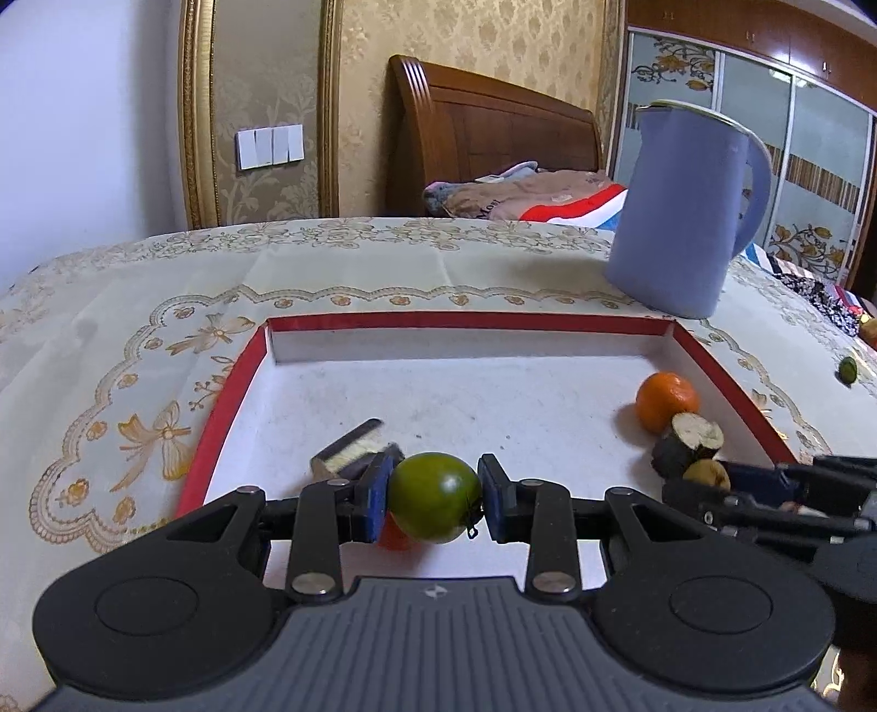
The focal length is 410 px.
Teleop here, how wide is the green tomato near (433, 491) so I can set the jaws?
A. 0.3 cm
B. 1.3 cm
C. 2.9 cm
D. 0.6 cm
C.
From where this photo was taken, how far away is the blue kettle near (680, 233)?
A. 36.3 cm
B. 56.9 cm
A.
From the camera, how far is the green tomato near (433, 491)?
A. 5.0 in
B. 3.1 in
A.
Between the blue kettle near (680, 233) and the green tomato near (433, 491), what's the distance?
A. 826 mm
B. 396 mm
B.
